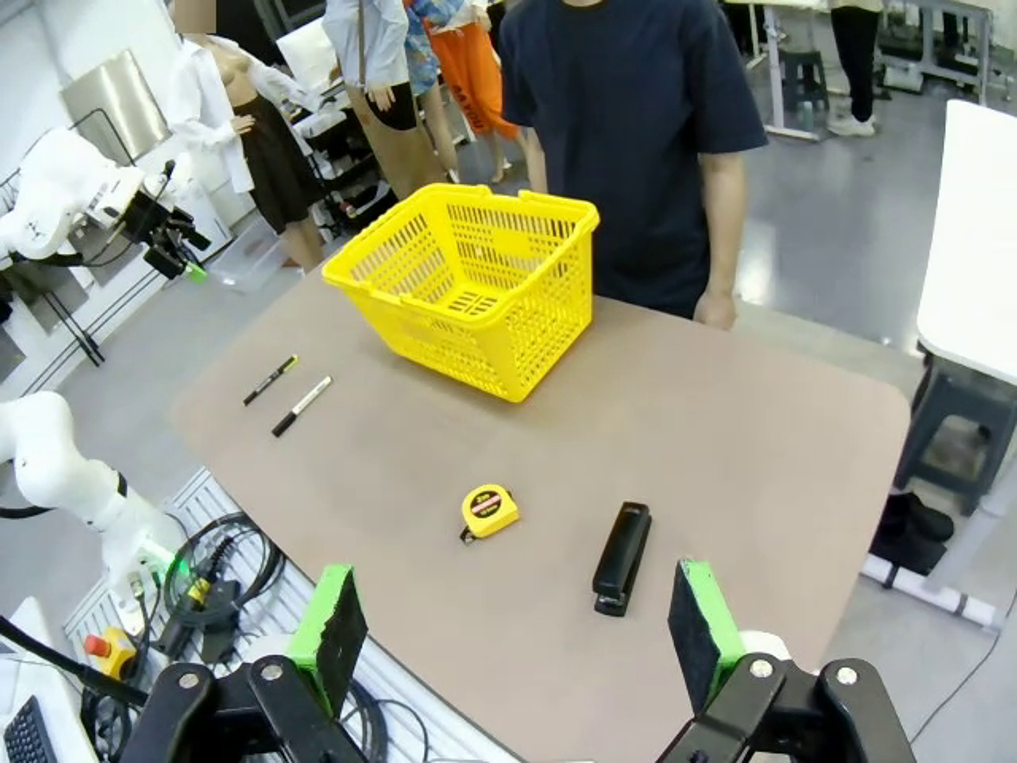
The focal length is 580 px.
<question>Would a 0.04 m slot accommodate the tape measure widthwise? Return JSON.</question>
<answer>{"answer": false}</answer>
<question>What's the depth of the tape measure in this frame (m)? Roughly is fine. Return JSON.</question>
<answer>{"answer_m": 0.67}</answer>
